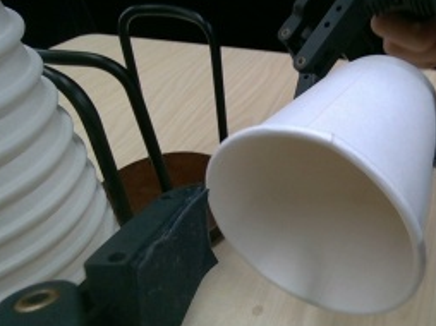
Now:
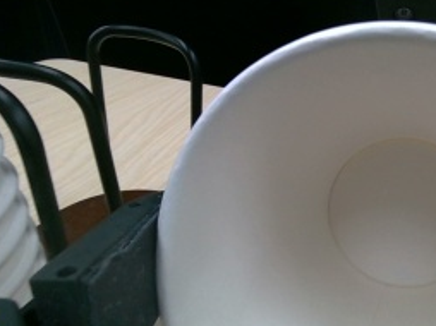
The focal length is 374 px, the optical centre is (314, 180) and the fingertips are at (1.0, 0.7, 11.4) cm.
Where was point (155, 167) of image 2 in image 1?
[189, 129]
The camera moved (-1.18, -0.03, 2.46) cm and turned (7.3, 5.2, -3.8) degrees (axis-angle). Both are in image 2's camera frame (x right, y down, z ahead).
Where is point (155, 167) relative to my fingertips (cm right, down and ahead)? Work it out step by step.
Match in image 1: (189, 129)
Lens distortion: small
With the camera's turn undone = (189, 129) rotated by (-7.3, -5.2, 3.8) degrees = (154, 167)
Shift in x = 154 − 155 = -1 px, too small to triangulate
Depth by eye ≈ 33.3 cm
Right of the camera = (x − centre x) × depth ÷ focal length = (155 − 314) × 33.3 ÷ 374 = -14.2 cm
Down from the camera = (y − centre y) × depth ÷ focal length = (167 − 180) × 33.3 ÷ 374 = -1.2 cm
Offset = (right, down, depth) − fingertips = (-14.2, -1.2, 33.3) − (1.0, 0.7, 11.4) = (-15.2, -1.9, 21.9) cm
Would closing now pinch that exact spot? no
